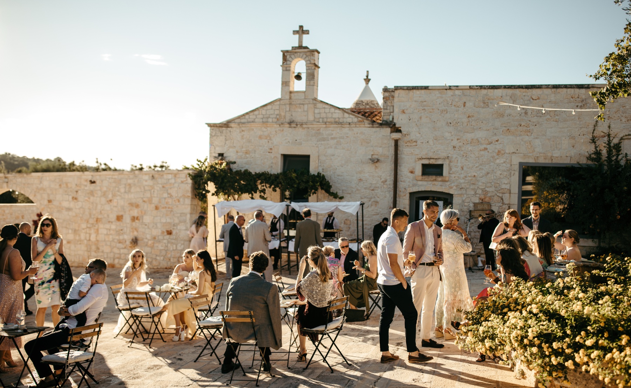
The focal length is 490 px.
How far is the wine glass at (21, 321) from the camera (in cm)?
537.5
